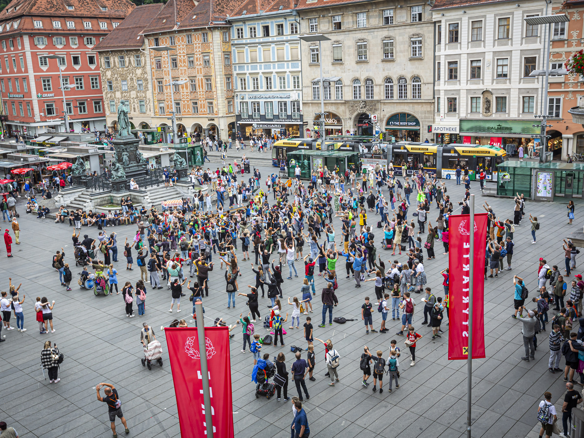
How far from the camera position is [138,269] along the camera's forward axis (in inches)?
1046

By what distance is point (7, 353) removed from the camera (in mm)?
18498

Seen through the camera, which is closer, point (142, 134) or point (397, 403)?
point (397, 403)

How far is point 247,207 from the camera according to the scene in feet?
107

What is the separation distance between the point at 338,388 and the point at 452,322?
439 centimetres

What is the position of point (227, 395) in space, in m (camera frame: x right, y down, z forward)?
(-1.09, 2.95, 9.21)

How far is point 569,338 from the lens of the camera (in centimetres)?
1527

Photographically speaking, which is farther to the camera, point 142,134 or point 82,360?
point 142,134

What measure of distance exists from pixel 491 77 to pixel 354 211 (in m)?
23.7

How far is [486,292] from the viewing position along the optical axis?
2120cm

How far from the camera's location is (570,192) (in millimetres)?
33939

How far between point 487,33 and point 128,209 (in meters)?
33.4

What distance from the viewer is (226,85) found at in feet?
222

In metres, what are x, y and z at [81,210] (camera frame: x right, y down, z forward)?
(-14.38, -0.61, 37.63)

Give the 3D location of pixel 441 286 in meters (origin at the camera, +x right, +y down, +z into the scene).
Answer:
(5.97, 2.68, 22.06)

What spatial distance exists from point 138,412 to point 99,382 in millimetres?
2327

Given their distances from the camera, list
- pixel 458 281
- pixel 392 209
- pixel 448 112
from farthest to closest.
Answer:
pixel 448 112 > pixel 392 209 > pixel 458 281

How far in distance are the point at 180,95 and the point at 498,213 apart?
49.1m

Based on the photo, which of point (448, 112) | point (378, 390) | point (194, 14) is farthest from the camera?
point (194, 14)

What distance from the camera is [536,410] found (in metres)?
13.9

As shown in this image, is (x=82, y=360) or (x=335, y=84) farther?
(x=335, y=84)

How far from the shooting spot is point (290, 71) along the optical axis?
207 feet

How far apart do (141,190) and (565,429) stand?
32.1 meters
